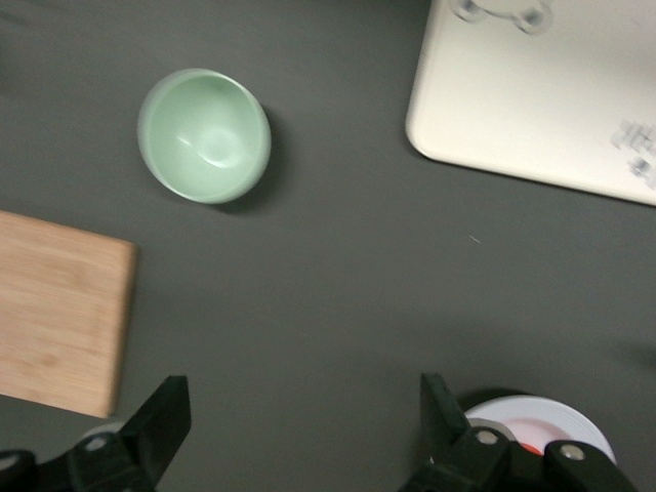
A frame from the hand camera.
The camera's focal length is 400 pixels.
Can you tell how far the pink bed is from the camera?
no pink bed in this image
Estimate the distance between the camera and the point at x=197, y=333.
51.0 centimetres
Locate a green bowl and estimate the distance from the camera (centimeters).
x=205, y=134, 46.0 centimetres
